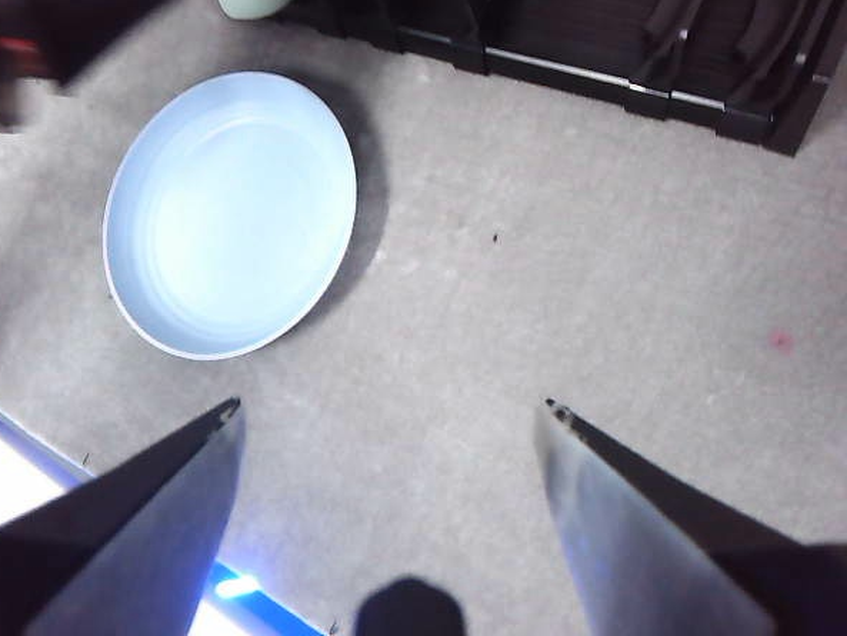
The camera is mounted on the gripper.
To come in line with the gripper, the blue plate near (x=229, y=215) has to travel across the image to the right.
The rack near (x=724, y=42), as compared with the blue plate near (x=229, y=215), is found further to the right in the image.
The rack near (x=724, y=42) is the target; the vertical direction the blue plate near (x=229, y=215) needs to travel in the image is up.
